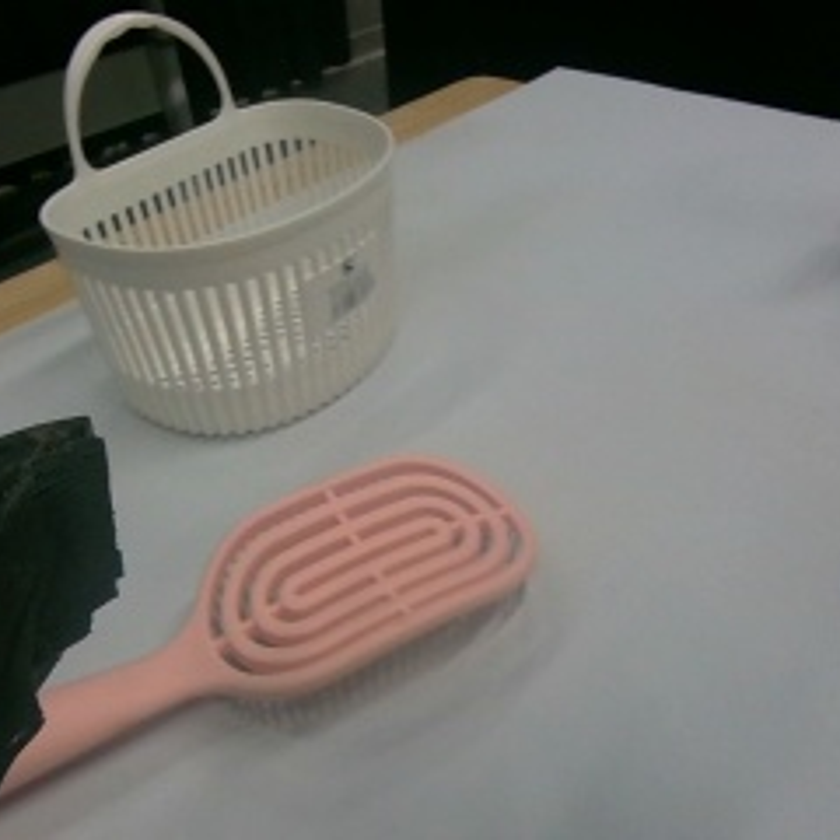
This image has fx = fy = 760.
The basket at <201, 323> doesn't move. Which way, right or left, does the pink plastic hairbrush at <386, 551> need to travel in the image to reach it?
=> left
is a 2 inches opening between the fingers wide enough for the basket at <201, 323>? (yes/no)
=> no
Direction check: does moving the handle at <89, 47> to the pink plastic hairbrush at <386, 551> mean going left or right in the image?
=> right
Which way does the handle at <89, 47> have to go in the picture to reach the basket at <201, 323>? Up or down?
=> down
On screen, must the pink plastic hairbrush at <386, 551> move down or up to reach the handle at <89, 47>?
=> up
